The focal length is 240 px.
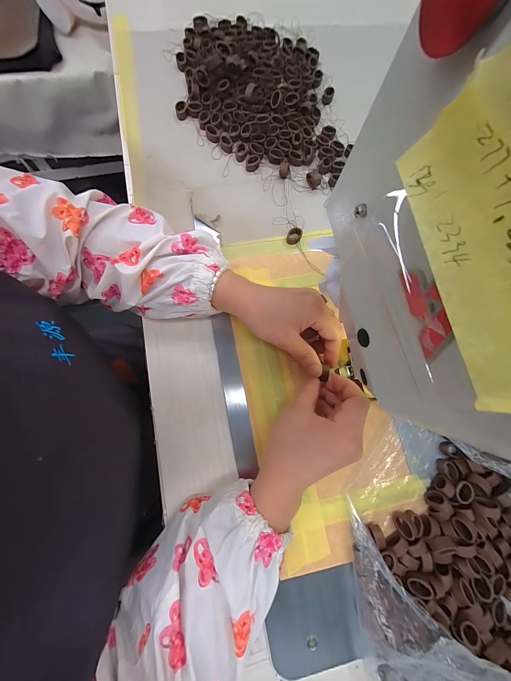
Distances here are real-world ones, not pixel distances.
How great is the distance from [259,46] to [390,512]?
2.077ft

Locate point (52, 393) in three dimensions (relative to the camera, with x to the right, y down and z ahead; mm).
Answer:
(-135, 35, 159)

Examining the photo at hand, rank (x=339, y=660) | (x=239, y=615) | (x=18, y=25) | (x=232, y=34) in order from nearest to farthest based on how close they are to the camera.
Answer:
(x=239, y=615)
(x=339, y=660)
(x=232, y=34)
(x=18, y=25)

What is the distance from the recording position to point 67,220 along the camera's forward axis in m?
0.196

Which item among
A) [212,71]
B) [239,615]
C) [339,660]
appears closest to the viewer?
[239,615]

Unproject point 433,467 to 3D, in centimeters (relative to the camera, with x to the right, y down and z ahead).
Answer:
(19.0, 13.6, 25.6)

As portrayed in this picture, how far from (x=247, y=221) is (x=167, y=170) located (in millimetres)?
128

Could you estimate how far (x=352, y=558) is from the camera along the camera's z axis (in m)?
0.232

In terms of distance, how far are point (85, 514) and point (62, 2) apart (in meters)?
0.795

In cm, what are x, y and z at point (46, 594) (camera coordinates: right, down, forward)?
(-11.9, 14.5, 13.6)

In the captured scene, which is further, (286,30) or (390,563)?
(286,30)

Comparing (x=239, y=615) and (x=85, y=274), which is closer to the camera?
(x=239, y=615)

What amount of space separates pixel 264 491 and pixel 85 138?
765mm

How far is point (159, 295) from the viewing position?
0.771ft

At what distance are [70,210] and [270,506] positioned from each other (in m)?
0.290

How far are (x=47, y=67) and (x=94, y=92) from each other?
8.3cm

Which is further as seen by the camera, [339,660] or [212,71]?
[212,71]

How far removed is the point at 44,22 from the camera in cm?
43.2

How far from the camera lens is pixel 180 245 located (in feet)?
0.702

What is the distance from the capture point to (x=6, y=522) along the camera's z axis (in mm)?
128

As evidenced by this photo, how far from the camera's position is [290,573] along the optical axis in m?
0.228

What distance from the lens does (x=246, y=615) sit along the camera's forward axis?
0.527 feet

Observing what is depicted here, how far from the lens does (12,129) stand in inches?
19.43
